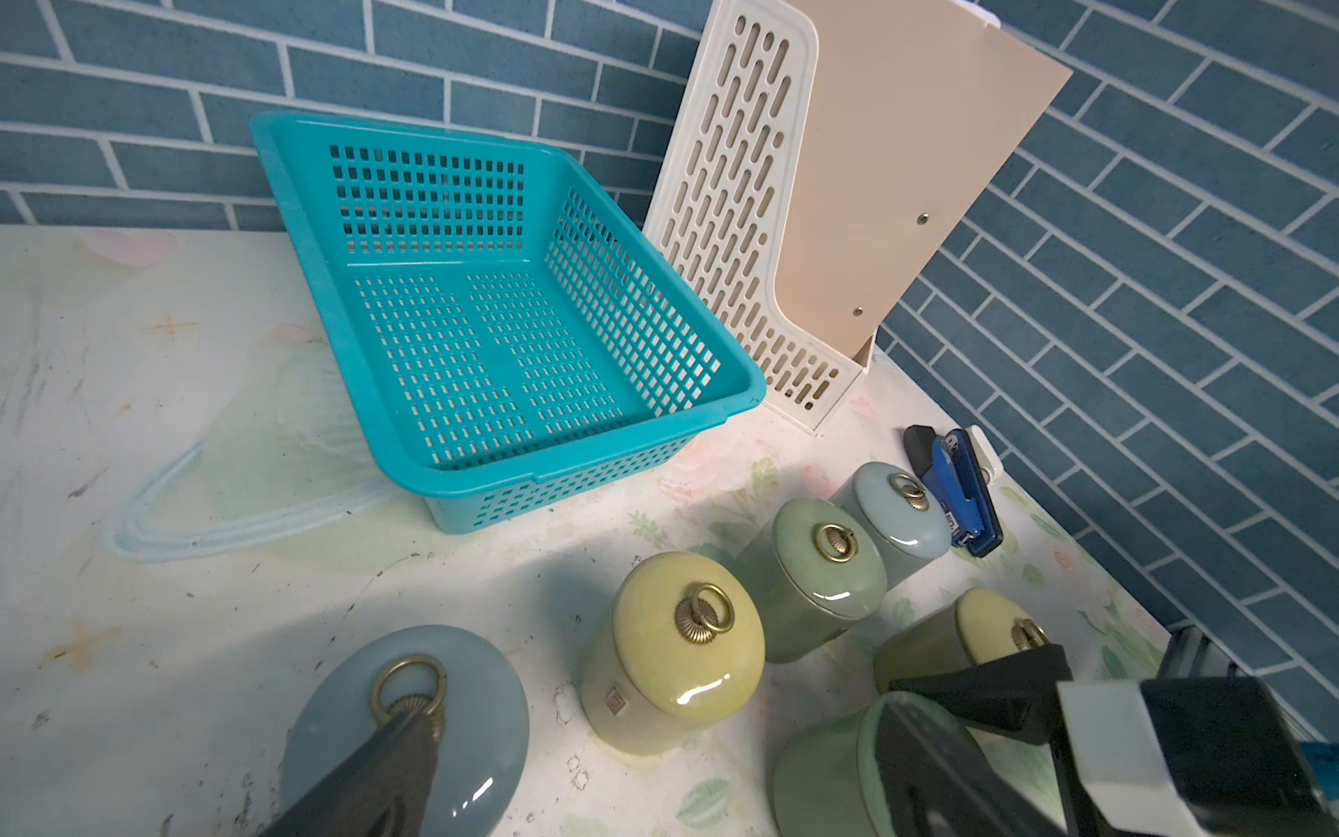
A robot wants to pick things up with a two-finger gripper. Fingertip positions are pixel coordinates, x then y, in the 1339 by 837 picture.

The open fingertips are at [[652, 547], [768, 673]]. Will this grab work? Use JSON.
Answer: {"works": true}

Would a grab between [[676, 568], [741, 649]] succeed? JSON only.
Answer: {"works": false, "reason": "too_narrow"}

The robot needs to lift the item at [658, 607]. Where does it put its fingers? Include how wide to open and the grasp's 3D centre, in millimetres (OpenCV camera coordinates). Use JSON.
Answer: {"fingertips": [[621, 571], [740, 720]], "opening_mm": 90, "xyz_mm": [11, 94, 241]}

